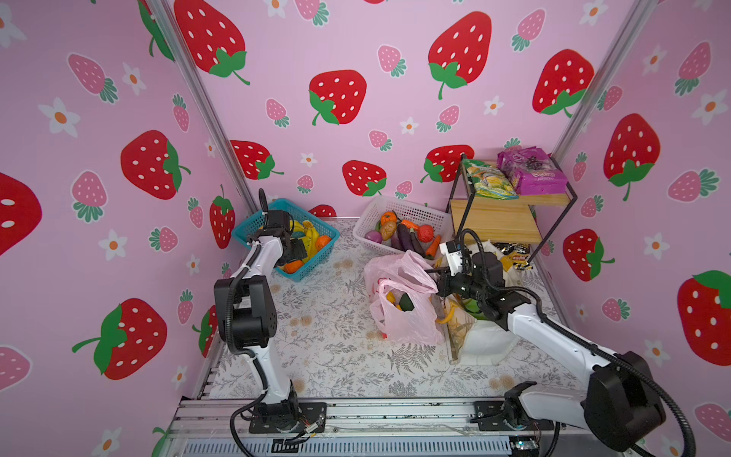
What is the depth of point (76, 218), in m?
0.52
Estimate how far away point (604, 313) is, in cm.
83.0
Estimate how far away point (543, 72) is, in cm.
83.1
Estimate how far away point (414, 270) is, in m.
0.73
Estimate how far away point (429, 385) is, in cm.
80.8
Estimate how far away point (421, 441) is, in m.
0.72
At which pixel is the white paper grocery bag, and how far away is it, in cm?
(487, 343), 76.2 cm
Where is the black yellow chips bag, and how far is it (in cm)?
(515, 255), 100.3 cm
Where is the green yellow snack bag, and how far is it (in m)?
(488, 183), 0.798 m
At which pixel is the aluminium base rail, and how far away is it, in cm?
(202, 428), 74.7 cm
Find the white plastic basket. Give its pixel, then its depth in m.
(371, 210), 1.172 m
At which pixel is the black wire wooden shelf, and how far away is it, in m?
(472, 217), 0.864 m
